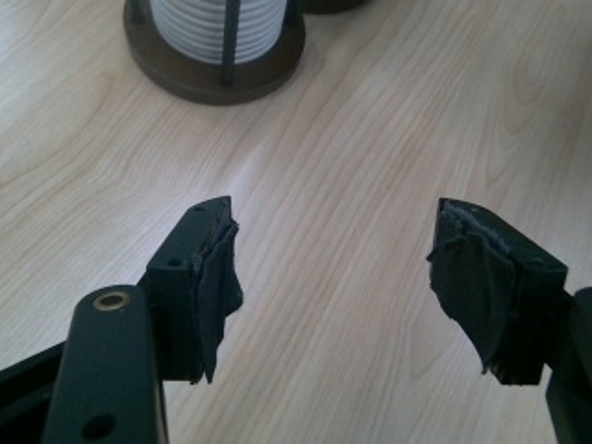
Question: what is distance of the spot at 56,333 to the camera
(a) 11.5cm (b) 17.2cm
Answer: b

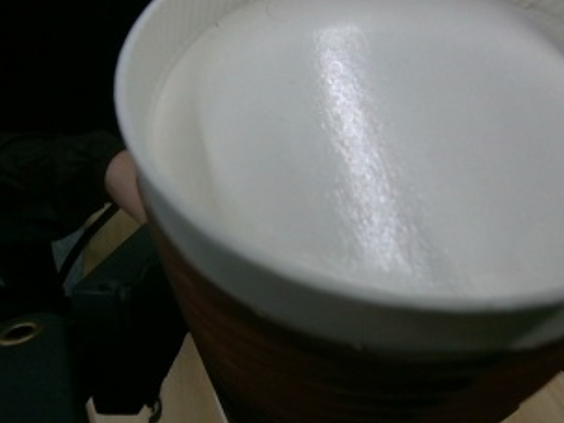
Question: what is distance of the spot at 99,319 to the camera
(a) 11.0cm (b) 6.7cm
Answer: b

